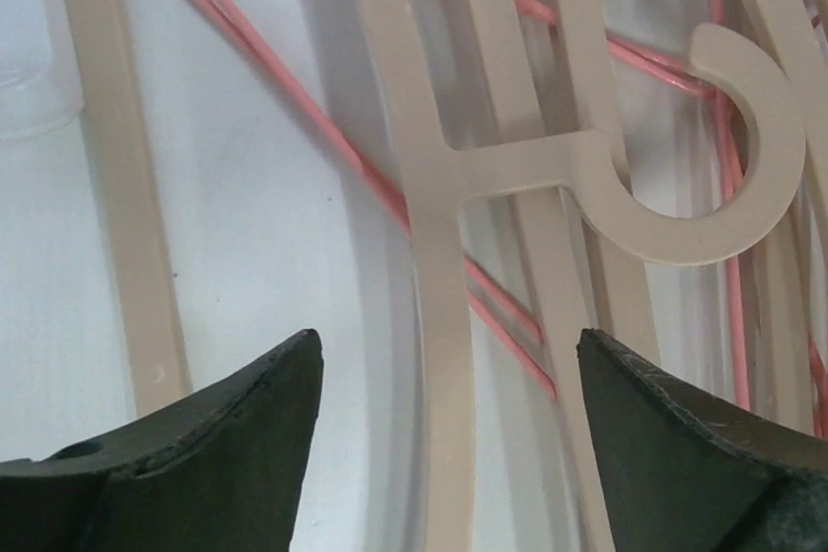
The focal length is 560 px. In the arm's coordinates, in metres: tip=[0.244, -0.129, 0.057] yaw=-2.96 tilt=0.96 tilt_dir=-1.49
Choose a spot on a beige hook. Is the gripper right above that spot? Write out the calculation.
Beige hook: at (115, 130)
Spot straight below the gripper: (435, 339)
Error right in the picture: about -0.109 m
Error up in the picture: about 0.072 m
Picture right, in the arm's axes = (cos(yaw), sin(yaw)) = (cos(-2.96), sin(-2.96)) = (-0.984, -0.181)
Picture up, in the arm's axes = (-sin(yaw), cos(yaw)) = (0.181, -0.984)
Move = error right * picture right + error up * picture up = -0.109 * (-0.984, -0.181) + 0.072 * (0.181, -0.984) = (0.120, -0.051) m
Target = tip + move = (0.244, -0.129) + (0.120, -0.051) = (0.364, -0.180) m
Distance to move = sqrt(0.120^2 + (-0.051)^2) = 0.130 m
Lined up (within 0.02 m)? 0.130 >= 0.02, so no
